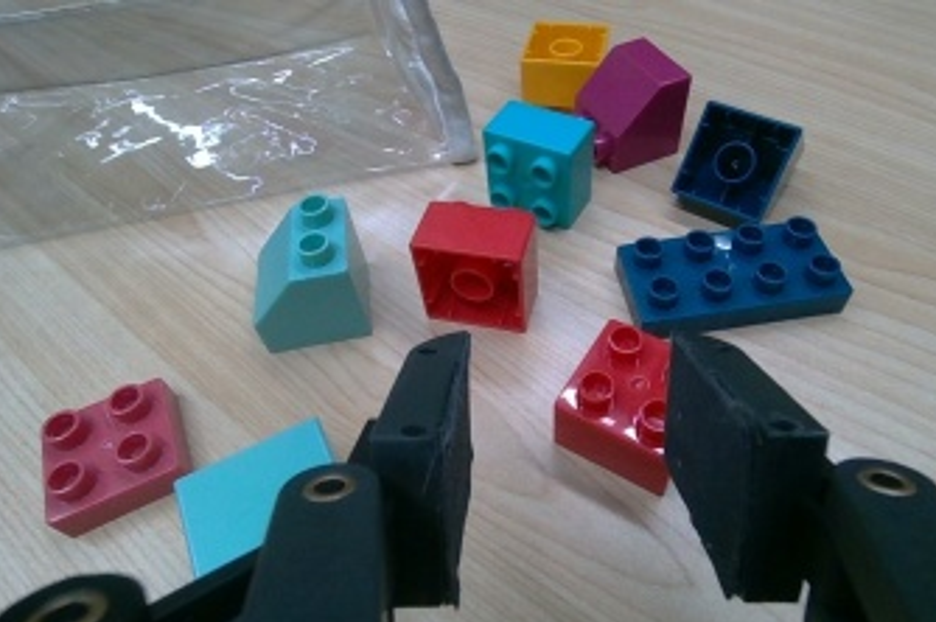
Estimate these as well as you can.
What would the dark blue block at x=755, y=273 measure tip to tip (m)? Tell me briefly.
Roughly 0.063 metres.
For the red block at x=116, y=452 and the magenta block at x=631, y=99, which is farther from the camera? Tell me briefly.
It's the magenta block.
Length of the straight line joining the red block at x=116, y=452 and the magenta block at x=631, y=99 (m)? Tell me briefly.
~0.190 metres
